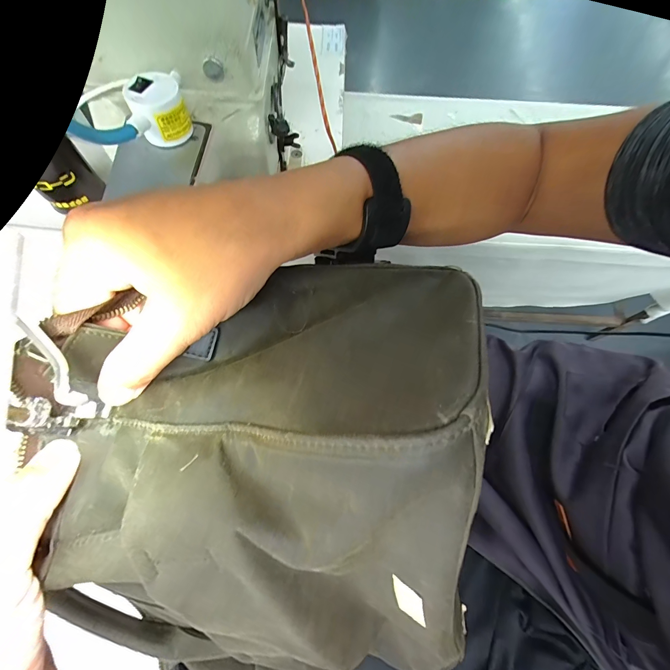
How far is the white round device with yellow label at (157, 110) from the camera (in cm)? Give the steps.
Opposite edges: (158, 72), (158, 147)
Actual span ~ 5.4 cm
Span in the image = 147 - 72 = 75 px
Focal length ~ 320 px
Distance from the camera = focal length * actual span / span in the image = 320 * 5.4 / 75 = 23.0 cm
